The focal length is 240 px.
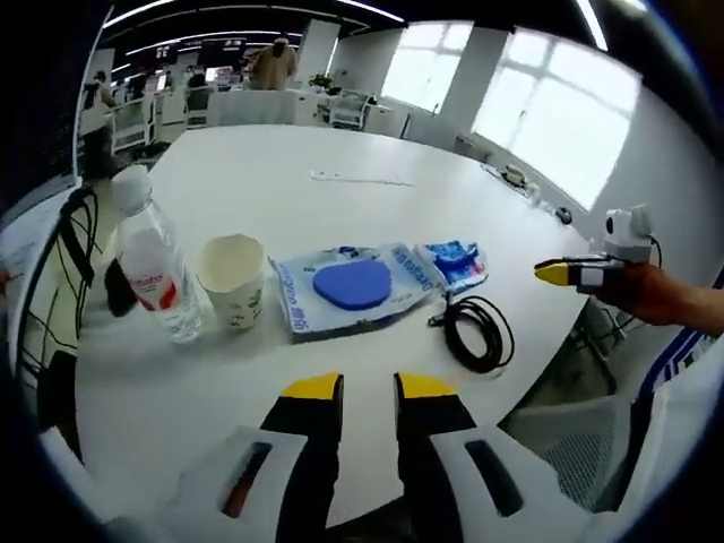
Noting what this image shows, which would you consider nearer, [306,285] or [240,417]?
[240,417]

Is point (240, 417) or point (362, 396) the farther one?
point (362, 396)

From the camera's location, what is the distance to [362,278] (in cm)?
31.1

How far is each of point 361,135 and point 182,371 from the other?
1124 mm

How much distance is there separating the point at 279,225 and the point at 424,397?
35.3 cm

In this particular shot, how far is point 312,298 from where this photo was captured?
27.6 cm

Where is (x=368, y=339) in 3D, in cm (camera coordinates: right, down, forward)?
(-0.1, 7.9, 26.2)

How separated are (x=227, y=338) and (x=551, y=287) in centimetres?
67.3

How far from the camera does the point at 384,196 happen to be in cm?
54.2

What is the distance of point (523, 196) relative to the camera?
1.200m

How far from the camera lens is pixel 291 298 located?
0.250 m

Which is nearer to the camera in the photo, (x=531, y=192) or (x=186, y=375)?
(x=186, y=375)

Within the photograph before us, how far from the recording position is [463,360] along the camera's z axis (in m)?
0.271

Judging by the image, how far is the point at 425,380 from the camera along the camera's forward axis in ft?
0.291

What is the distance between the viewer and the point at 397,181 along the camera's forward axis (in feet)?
2.113

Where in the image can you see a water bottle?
[153, 256]

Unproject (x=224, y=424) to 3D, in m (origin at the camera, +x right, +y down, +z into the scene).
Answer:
(-0.129, 0.138, 0.149)

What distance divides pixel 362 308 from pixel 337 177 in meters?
0.395
